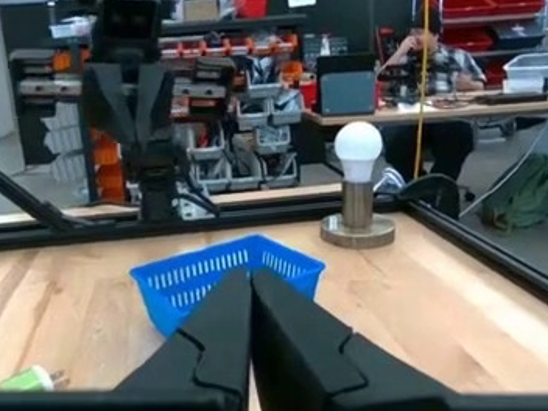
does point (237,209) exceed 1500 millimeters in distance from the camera no
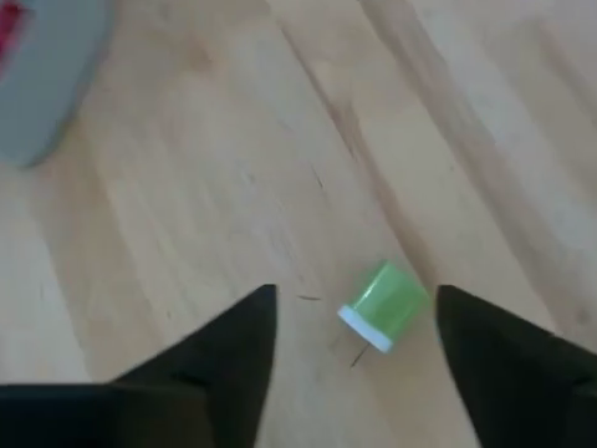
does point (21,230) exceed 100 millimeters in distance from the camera yes
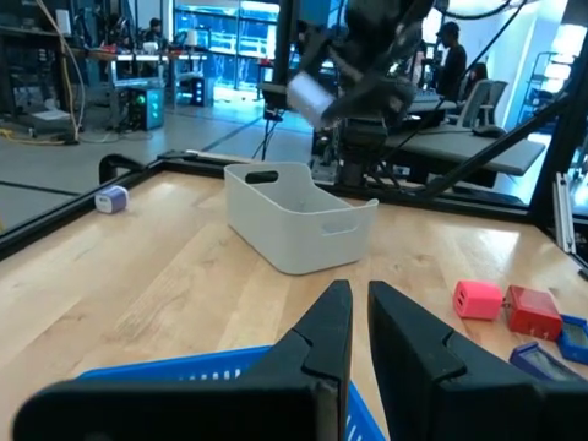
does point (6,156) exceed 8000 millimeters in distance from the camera no
